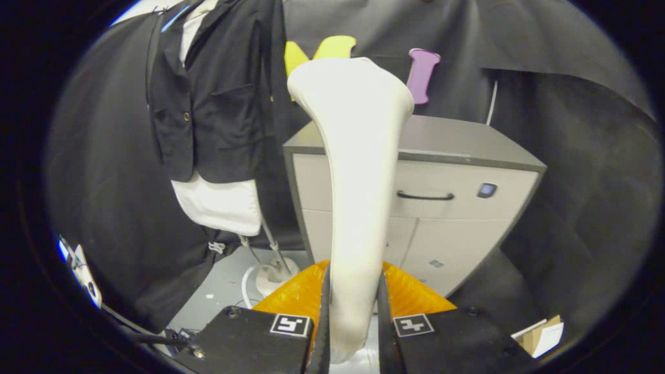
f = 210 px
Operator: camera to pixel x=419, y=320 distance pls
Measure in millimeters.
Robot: 57
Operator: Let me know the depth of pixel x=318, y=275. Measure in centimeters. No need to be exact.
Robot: 12
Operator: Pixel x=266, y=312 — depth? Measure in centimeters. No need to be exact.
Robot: 7
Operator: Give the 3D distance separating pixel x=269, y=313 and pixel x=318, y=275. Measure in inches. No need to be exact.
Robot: 2
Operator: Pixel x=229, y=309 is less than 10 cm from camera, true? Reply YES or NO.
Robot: YES
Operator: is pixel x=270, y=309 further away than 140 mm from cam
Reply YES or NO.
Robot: NO
